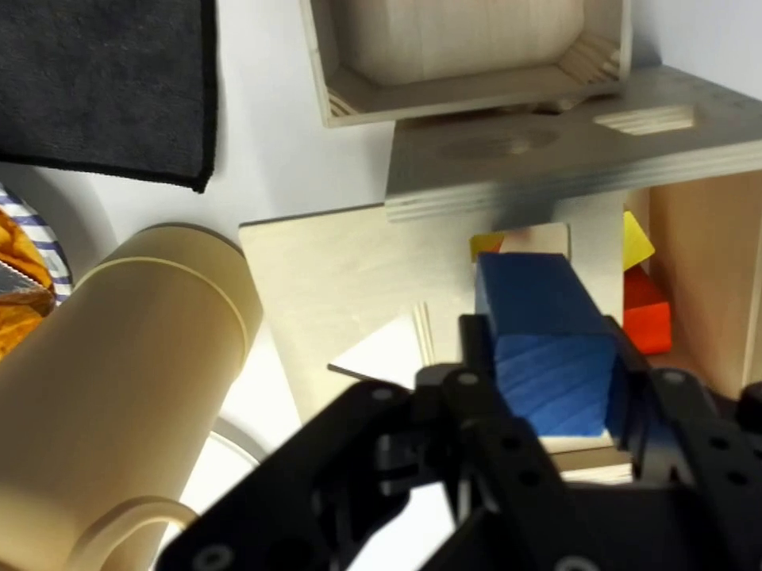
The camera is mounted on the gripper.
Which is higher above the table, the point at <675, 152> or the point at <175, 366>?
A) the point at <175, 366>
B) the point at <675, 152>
B)
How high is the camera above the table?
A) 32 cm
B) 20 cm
A)
